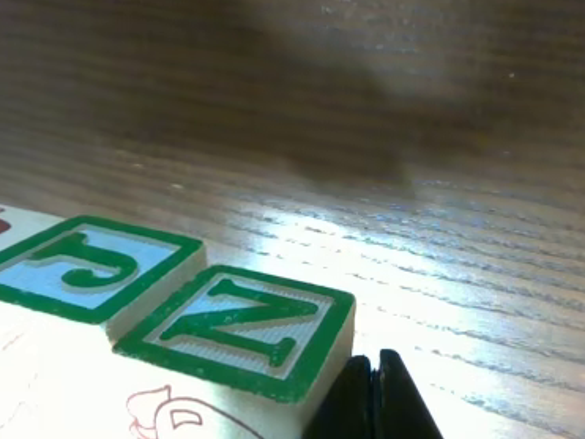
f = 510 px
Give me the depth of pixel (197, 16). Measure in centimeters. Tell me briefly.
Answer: Depth: 14.0 cm.
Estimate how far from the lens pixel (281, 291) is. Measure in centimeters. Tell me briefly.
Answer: Roughly 10.3 cm.
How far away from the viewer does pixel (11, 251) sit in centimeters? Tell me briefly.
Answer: The depth is 10.4 cm.
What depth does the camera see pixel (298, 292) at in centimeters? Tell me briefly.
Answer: About 10.3 cm from the camera.
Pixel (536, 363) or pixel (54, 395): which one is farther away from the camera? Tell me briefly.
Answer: Pixel (536, 363) is the more distant one.
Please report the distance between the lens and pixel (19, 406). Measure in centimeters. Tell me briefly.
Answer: Roughly 9.6 cm from the viewpoint.
